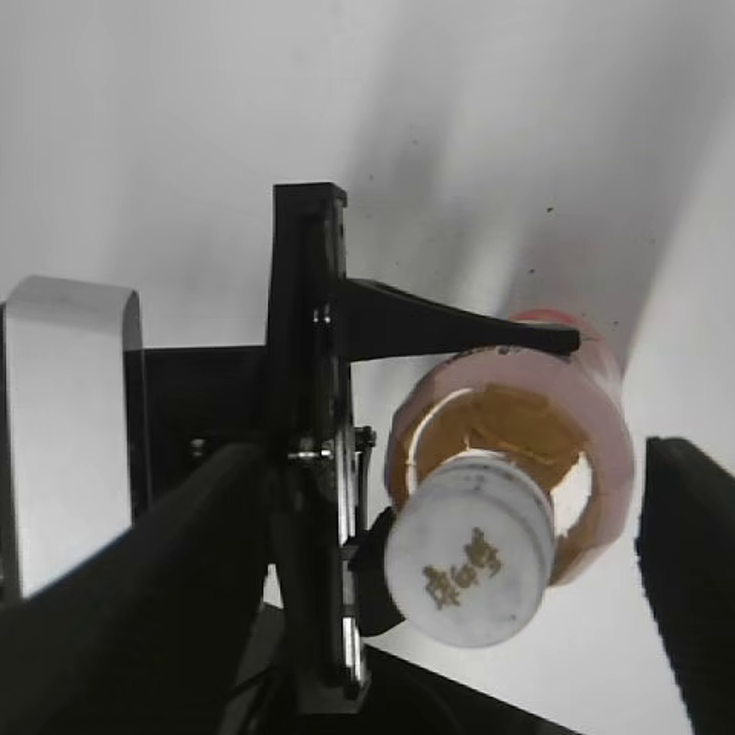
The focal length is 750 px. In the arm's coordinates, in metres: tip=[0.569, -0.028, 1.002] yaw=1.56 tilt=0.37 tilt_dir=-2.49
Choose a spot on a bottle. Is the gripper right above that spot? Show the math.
Bottle: at (509, 466)
Spot straight below the gripper: (468, 476)
Error right in the picture ≈ 0.005 m
Error up in the picture ≈ -0.001 m
Picture right, in the arm's axes = (cos(yaw), sin(yaw)) = (cos(1.56), sin(1.56)) = (0.011, 1.000)
Picture up, in the arm's axes = (-sin(yaw), cos(yaw)) = (-1.000, 0.011)
Move = error right · picture right + error up · picture up = 0.005 · (0.011, 1.000) + (-0.001) · (-1.000, 0.011) = (0.001, 0.005) m
New position = tip + move = (0.569, -0.028) + (0.001, 0.005) = (0.570, -0.023) m
Distance to move = √(0.001² + 0.005²) = 0.005 m
Lined up (within 0.02 m)? 0.005 < 0.02, so yes
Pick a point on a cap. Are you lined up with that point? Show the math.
Cap: at (470, 542)
Spot straight below the gripper: (468, 476)
Error right in the picture ≈ 0.001 m
Error up in the picture ≈ -0.010 m
Picture right, in the arm's axes = (cos(yaw), sin(yaw)) = (cos(1.56), sin(1.56)) = (0.011, 1.000)
Picture up, in the arm's axes = (-sin(yaw), cos(yaw)) = (-1.000, 0.011)
Move = error right · picture right + error up · picture up = 0.001 · (0.011, 1.000) + (-0.010) · (-1.000, 0.011) = (0.010, 0.001) m
New position = tip + move = (0.569, -0.028) + (0.010, 0.001) = (0.579, -0.027) m
Distance to move = √(0.010² + 0.001²) = 0.010 m
Lined up (within 0.02 m)? 0.010 < 0.02, so yes
